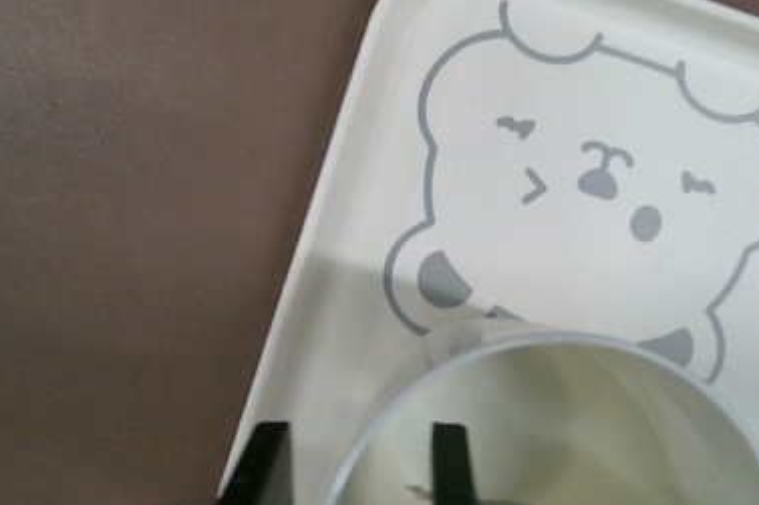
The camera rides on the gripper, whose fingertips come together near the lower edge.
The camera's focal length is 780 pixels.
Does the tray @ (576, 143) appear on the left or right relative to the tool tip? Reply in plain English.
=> It's right for the tray.
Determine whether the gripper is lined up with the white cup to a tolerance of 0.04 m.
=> no
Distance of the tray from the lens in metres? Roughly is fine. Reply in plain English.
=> I'd say 0.21 m.
